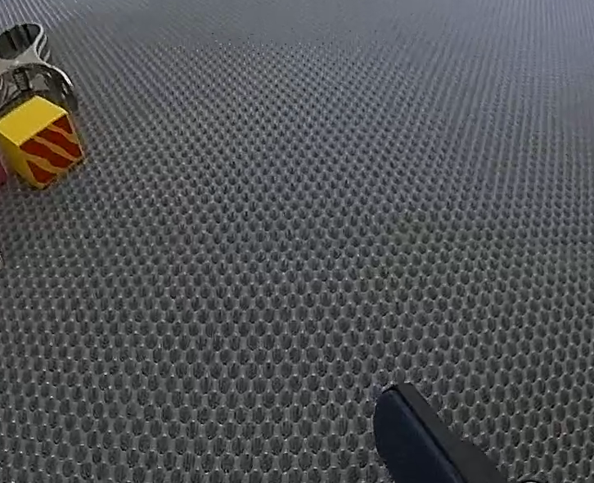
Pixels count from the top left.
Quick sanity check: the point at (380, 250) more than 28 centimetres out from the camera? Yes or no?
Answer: No.
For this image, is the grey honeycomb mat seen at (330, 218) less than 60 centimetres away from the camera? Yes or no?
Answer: Yes.
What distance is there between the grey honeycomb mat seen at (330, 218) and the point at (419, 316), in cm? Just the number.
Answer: 6.1
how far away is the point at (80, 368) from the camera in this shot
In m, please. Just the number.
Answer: 0.178
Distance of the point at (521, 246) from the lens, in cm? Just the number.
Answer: 22.0
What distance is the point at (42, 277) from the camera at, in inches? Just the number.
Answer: 7.9
